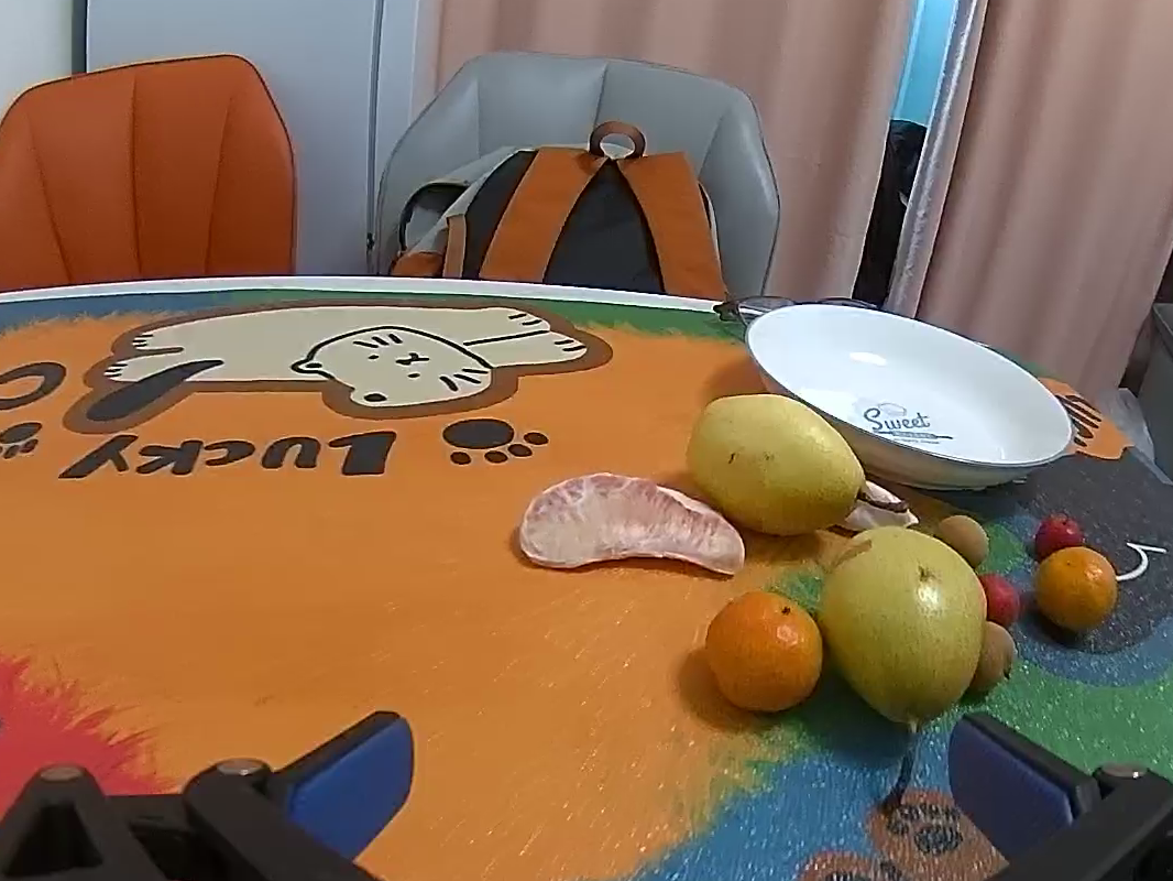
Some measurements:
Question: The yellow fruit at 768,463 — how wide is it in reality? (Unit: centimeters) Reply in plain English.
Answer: Width-wise, the yellow fruit at 768,463 comes in at 7.7 centimeters.

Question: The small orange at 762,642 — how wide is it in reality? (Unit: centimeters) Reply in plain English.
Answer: Width-wise, the small orange at 762,642 comes in at 3.9 centimeters.

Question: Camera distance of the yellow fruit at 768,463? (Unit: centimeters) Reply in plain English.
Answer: The camera is separated from the yellow fruit at 768,463 by 34.5 centimeters.

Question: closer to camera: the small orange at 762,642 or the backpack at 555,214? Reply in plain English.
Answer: Weighing the small orange at 762,642 against the backpack at 555,214 for camera distance, the nearer is the small orange.

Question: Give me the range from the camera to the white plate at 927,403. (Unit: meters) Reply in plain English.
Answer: The white plate at 927,403 has a depth from the camera of 0.518 meters.

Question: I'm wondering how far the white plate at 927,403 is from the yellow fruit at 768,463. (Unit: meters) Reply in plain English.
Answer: Going straight from the yellow fruit at 768,463 to the white plate at 927,403 covers 0.219 meters.

